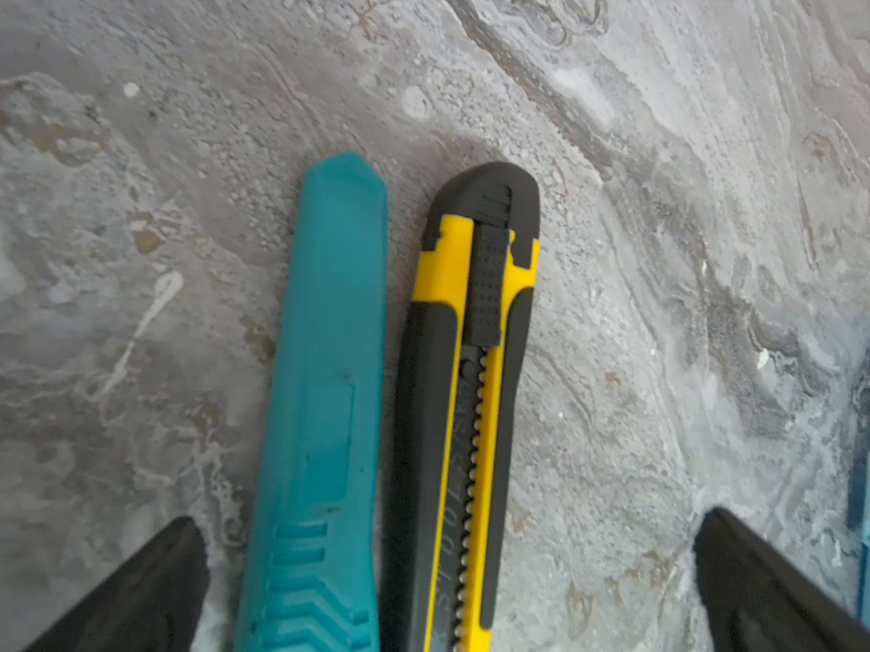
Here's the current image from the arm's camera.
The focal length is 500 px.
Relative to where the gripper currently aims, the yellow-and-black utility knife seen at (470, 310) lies 7 millimetres to the right and 10 millimetres up.
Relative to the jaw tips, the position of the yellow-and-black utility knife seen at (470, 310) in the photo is higher.
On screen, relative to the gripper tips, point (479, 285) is higher.
